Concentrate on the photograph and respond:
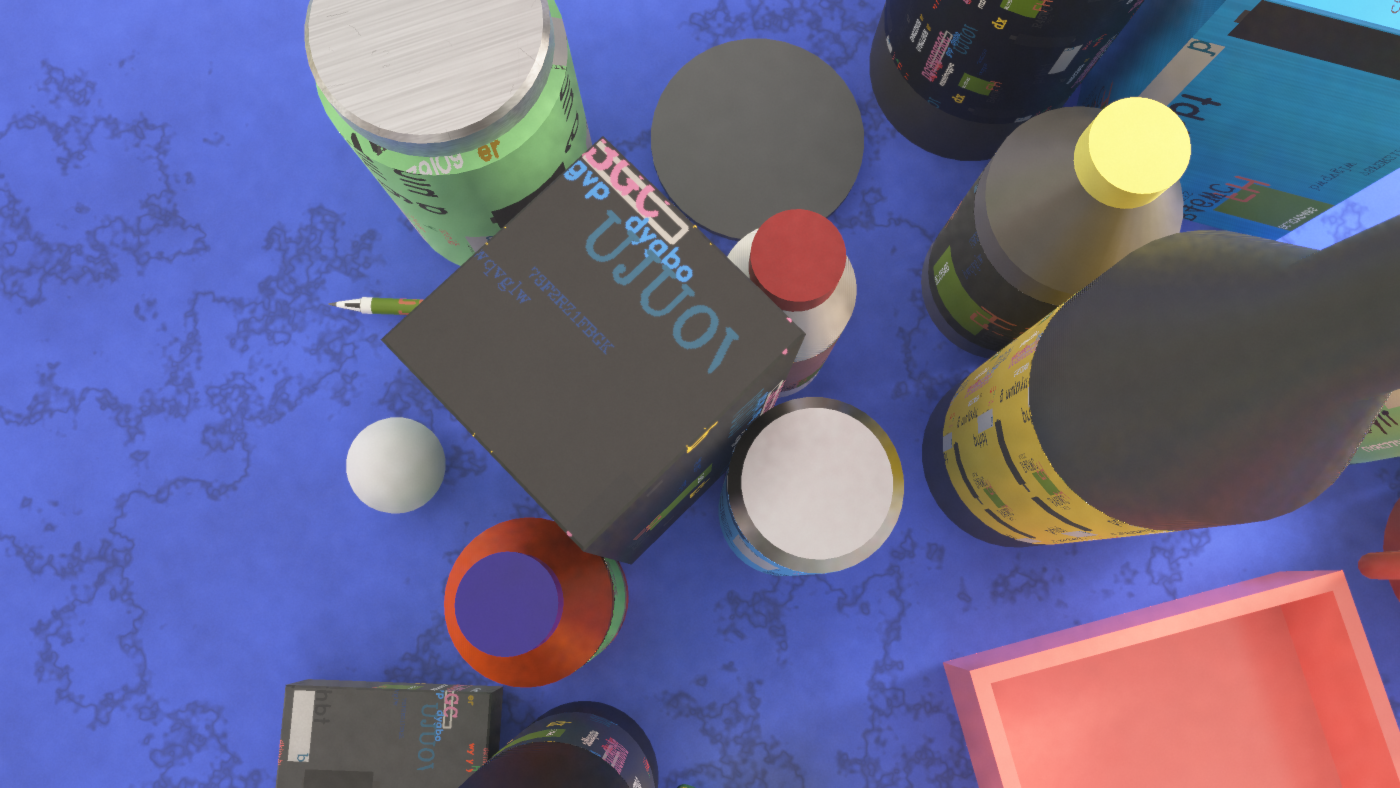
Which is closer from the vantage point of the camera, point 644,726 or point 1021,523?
point 1021,523

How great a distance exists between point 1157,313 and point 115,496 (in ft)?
1.340

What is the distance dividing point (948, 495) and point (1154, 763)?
136mm

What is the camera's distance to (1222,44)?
1.148 feet

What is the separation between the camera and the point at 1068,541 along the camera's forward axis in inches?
15.28

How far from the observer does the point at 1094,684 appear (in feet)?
1.454

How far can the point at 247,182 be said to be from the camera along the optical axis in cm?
48.1

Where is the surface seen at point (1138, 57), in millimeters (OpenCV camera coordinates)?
(163, -125, 408)

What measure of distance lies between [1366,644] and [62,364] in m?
0.531

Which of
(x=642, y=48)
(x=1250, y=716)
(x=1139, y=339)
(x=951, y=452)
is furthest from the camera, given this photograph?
(x=642, y=48)

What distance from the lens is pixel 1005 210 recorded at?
36.2cm

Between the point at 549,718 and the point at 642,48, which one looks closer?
the point at 549,718

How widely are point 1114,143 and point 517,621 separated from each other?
0.224 meters

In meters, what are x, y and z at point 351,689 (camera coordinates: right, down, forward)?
(-0.133, 0.113, 0.419)

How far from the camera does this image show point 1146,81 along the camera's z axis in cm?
38.8

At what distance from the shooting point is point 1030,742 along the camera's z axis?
43.9cm

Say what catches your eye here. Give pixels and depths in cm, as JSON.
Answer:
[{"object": "bottle", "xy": [532, 603], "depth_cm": 31.8}, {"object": "coaster", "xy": [755, 136], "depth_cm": 48.1}]

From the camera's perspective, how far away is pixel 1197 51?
357mm
